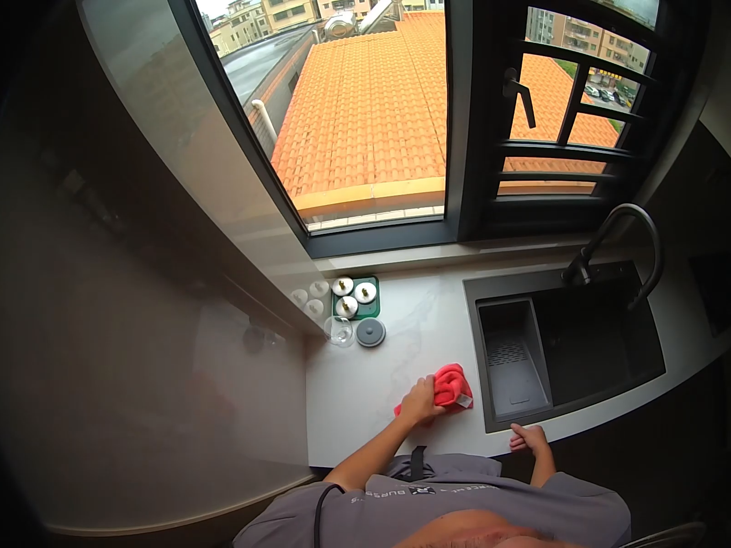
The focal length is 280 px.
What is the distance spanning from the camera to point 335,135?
4847 mm

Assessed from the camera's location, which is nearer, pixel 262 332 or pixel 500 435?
pixel 500 435

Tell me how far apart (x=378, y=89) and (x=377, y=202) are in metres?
3.590

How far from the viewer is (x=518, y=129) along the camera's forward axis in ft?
13.905

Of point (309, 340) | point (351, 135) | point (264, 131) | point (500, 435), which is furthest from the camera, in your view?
point (264, 131)

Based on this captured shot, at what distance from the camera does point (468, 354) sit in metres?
0.735

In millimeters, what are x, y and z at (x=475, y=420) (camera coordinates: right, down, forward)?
(291, 402, 648)

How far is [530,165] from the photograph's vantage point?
3721 mm

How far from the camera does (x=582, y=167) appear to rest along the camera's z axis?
3617 millimetres

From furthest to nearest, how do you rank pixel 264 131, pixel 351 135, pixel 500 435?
pixel 264 131
pixel 351 135
pixel 500 435

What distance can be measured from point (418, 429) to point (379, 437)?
0.212m

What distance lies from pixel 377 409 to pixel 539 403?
1.584ft

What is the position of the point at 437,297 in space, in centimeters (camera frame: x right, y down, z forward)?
(22.0, 7.1, 83.7)

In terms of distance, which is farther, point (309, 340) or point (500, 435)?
point (309, 340)

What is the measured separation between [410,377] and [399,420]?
206 mm

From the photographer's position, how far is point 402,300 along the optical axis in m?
0.853

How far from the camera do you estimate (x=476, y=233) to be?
0.815 meters

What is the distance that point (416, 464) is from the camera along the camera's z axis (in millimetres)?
436

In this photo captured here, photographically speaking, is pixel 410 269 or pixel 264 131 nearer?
pixel 410 269

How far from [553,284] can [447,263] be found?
15.22 inches

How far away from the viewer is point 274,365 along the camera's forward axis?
815 millimetres

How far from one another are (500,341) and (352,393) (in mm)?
534

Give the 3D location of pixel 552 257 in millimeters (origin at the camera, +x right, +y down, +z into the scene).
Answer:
(624, -59, 789)
